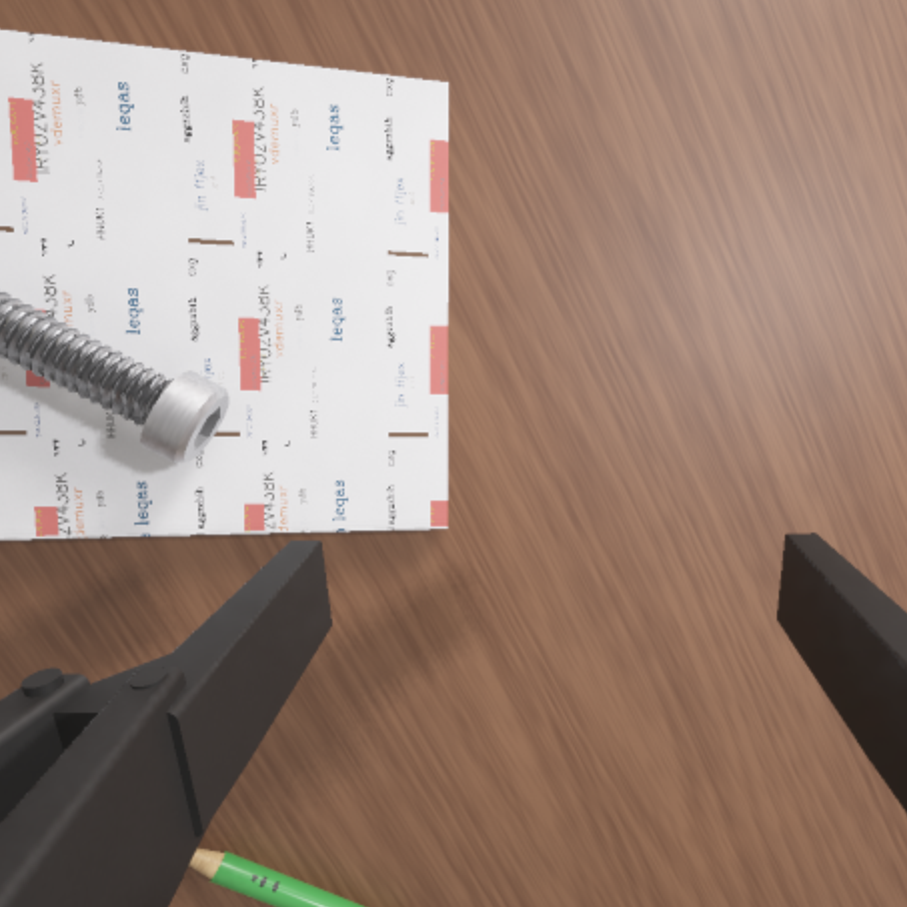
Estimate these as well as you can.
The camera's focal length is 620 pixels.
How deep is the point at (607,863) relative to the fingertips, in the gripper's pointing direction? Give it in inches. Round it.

approx. 2 in

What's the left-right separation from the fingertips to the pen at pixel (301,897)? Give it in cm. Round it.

left by 8 cm

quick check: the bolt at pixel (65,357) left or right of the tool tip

left

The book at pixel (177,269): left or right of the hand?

left

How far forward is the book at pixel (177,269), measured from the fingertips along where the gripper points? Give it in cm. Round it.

approx. 6 cm

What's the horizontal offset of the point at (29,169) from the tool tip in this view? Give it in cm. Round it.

left by 14 cm

